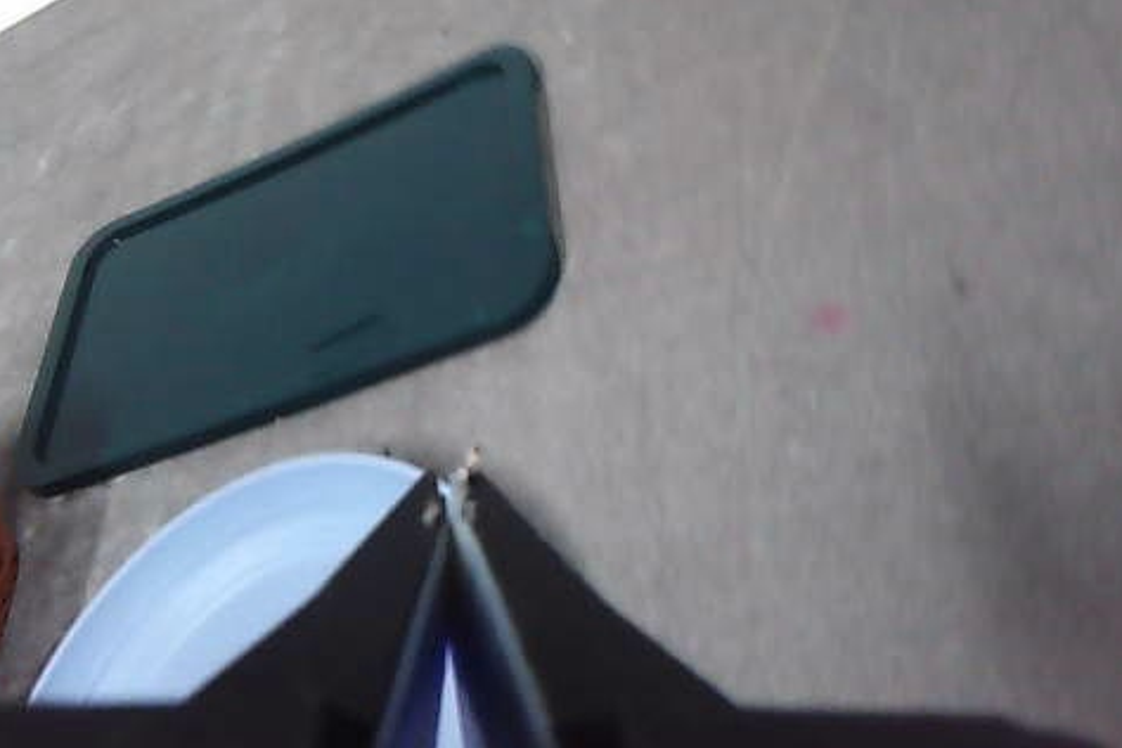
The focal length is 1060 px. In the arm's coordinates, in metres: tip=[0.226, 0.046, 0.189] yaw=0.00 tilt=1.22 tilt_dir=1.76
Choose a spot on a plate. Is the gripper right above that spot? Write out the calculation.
Plate: at (233, 590)
Spot straight below the gripper: below the image
Offset right in the image ≈ -0.179 m
Offset up in the image ≈ 0.135 m
Image right, in the arm's axes = (cos(yaw), sin(yaw)) = (cos(0.00), sin(0.00)) = (1.000, 0.000)
Image up, in the arm's axes = (-sin(yaw), cos(yaw)) = (0.000, 1.000)
Move = offset right · image right + offset up · image up = -0.179 · (1.000, 0.000) + 0.135 · (0.000, 1.000) = (-0.179, 0.135) m
New position = tip + move = (0.226, 0.046) + (-0.179, 0.135) = (0.047, 0.181) m
Length of the move = √((-0.179)² + 0.135²) = 0.224 m
Lined up (within 0.02 m)? 0.224 ≥ 0.02, so no
